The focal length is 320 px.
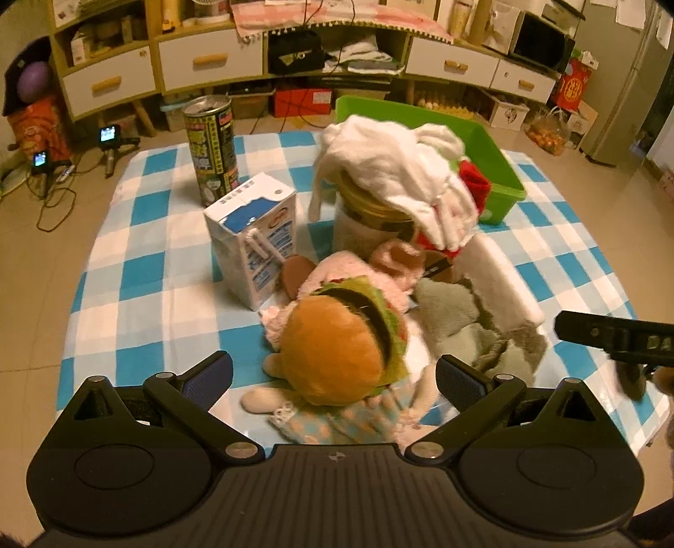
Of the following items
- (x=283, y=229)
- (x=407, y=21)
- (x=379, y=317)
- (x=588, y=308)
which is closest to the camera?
(x=379, y=317)

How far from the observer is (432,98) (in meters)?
1.283

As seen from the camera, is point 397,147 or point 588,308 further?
point 588,308

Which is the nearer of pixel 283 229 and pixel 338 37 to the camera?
pixel 283 229

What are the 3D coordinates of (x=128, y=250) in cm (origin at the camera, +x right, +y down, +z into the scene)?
(-24.4, -4.1, 31.1)

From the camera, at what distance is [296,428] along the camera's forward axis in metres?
0.203

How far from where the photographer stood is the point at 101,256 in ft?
0.992

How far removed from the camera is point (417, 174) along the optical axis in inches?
7.80

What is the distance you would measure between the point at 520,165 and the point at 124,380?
70.3 centimetres

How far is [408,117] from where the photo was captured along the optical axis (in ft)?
1.472

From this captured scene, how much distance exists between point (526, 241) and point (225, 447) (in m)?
0.440

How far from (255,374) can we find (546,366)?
0.289m

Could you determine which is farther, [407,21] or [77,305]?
[407,21]

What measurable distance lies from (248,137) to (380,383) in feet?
1.406

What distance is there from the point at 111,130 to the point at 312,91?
75.7 cm

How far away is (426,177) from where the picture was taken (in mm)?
200

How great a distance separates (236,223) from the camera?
0.208 meters

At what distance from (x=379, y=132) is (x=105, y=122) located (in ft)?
4.030

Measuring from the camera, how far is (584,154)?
1418 millimetres

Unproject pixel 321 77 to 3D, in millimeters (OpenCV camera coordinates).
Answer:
(-56, -774, 997)

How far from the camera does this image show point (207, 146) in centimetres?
28.4

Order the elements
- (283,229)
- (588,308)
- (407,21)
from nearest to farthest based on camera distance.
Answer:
(283,229), (588,308), (407,21)

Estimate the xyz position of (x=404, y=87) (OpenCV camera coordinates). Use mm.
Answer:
(304, -883, 1187)
